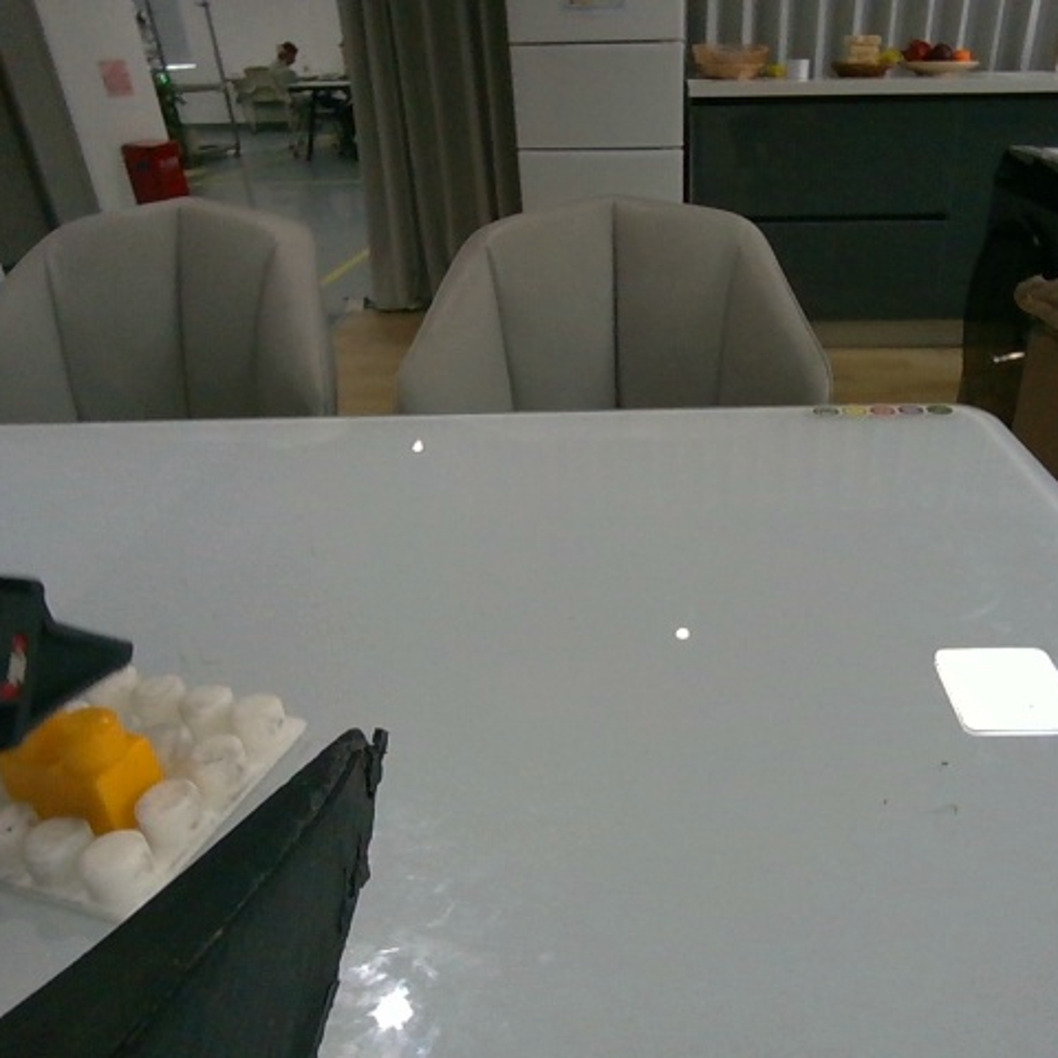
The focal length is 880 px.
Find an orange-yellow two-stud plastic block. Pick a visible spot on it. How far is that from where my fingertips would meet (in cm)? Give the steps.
Where the fingertips would meet: at (698, 736), depth ≈ 10.0 cm
Orange-yellow two-stud plastic block: at (78, 765), depth ≈ 37.6 cm
Ahead = object depth - fingertip depth = 37.6 - 10.0 = 27.6 cm
Right of the fingertips ≈ -24.6 cm
Down from the fingertips ≈ 7.5 cm
Straight-line distance = √(ahead² + right² + down²) = √(27.6² + (-24.6)² + 7.5²) = 37.7 cm
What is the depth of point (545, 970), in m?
0.358
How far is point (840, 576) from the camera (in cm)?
62.0
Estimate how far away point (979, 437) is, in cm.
82.5
